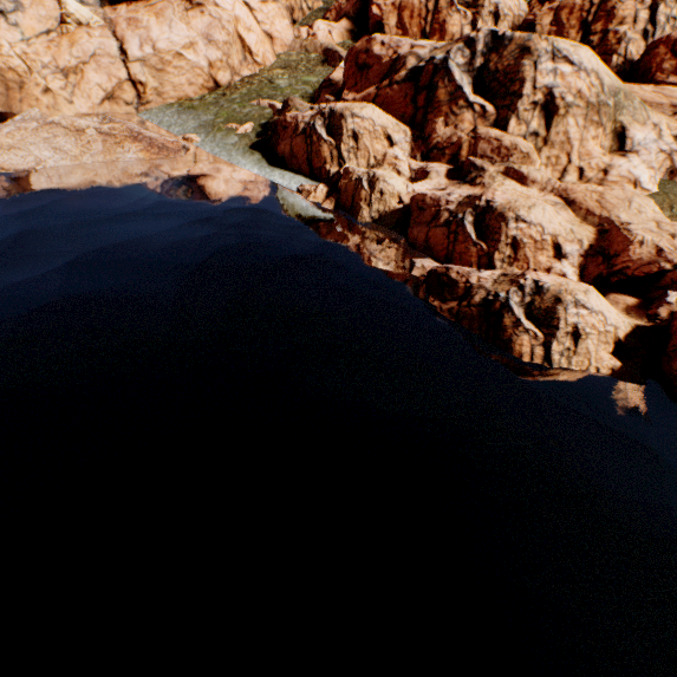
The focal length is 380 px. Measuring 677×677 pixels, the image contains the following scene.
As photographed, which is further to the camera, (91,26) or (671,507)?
(91,26)

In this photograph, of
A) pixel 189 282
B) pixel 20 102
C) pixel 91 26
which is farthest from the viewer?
pixel 91 26

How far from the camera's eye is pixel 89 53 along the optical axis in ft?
101

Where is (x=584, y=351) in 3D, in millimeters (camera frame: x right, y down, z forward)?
(8486, 410, 13257)

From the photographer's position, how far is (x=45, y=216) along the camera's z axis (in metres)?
15.9

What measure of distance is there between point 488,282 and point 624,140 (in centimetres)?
1679

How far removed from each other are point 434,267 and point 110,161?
20.3 meters

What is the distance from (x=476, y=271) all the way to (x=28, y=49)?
1611 inches

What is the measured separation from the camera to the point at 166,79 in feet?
105

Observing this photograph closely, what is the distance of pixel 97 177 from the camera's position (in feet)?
65.8

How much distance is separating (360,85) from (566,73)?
1265 cm

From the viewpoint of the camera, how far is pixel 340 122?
22.4 meters

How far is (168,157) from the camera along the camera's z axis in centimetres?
2430

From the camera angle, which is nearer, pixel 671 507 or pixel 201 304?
pixel 671 507

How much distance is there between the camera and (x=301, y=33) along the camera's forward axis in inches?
1692

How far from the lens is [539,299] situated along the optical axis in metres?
13.6

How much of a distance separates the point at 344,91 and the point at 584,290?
22236 mm

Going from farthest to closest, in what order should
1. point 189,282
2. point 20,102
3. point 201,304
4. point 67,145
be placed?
point 20,102 > point 67,145 > point 189,282 > point 201,304

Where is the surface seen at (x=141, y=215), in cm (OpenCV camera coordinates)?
(-924, -579, 1737)

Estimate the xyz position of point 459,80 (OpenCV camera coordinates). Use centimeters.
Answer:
(690, -1488, 2159)

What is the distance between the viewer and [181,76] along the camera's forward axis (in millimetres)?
32202

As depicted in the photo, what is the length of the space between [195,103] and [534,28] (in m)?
34.7

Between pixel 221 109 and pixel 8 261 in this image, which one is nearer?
pixel 8 261
